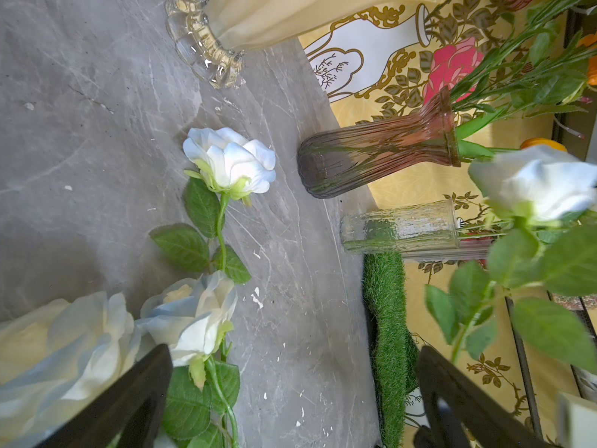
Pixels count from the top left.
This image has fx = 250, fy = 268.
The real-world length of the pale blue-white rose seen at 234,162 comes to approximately 9 cm.
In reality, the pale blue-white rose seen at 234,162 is 5 cm wide.
